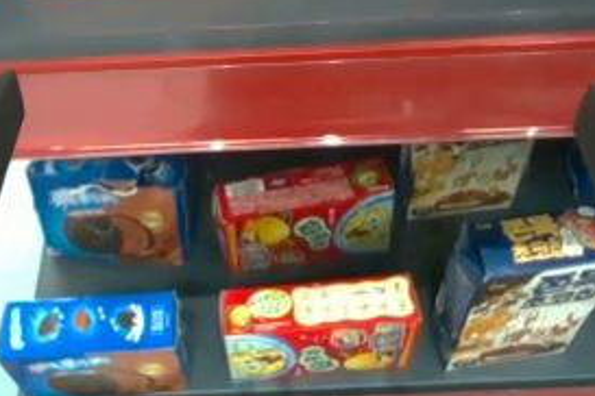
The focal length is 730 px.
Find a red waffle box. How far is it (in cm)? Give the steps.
Location: (308, 214)
Endpoints: (218, 227), (391, 202)
Apparent size = √((391 − 218)² + (227 − 202)²) = 175 px
Real size ≈ 13.9 cm
Depth = focal length × real size ÷ apparent size = 730 × 13.9 ÷ 175 = 58.0 cm
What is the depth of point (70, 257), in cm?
63.7
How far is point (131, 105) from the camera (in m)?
0.262
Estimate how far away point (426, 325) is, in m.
0.598
